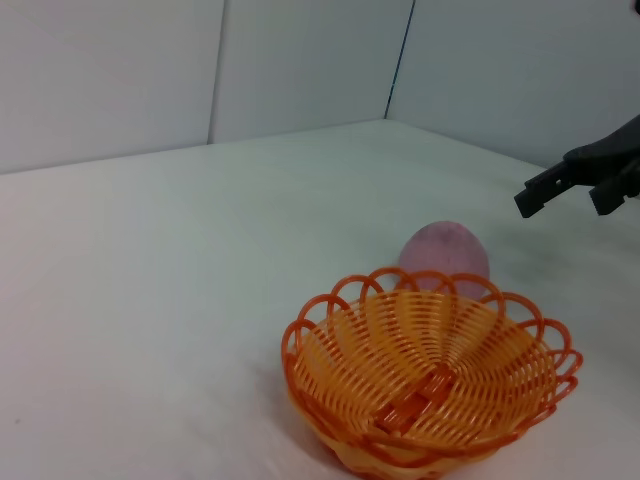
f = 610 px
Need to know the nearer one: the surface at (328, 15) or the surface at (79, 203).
surface at (79, 203)
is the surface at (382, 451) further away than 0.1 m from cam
yes
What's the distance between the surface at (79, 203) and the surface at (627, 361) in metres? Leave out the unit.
0.397
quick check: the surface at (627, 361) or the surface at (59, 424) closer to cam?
surface at (59, 424)
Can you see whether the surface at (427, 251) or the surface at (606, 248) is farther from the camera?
surface at (606, 248)
